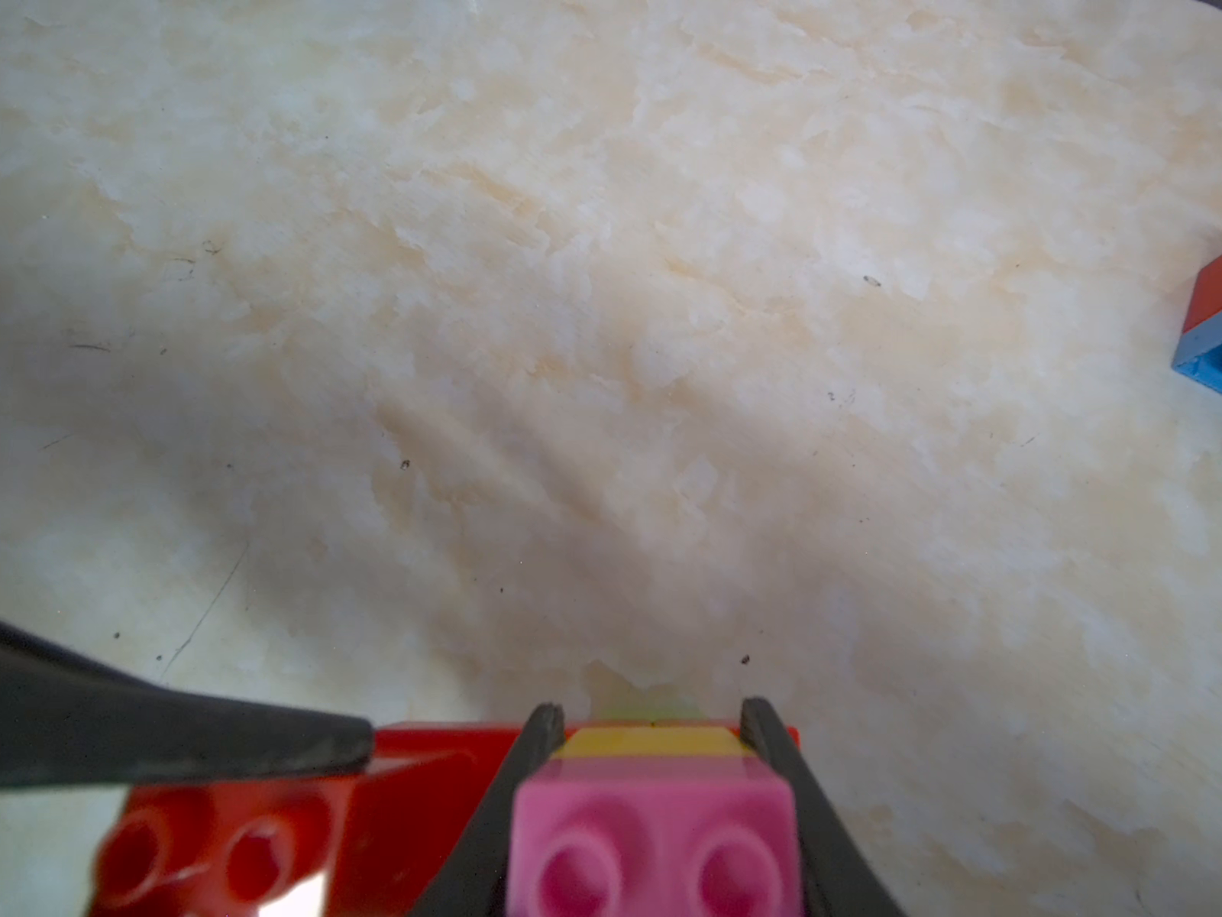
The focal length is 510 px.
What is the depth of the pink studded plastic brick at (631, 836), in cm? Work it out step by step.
Actual span ≈ 3.1 cm
Edges: (511, 836), (796, 836)
Apparent span = 796 - 511 = 285 px
Distance from the camera = focal length × actual span / apparent span = 510 × 3.1 / 285 = 5.5 cm
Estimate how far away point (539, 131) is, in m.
0.260
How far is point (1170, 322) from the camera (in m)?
0.221
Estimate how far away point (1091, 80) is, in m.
0.277
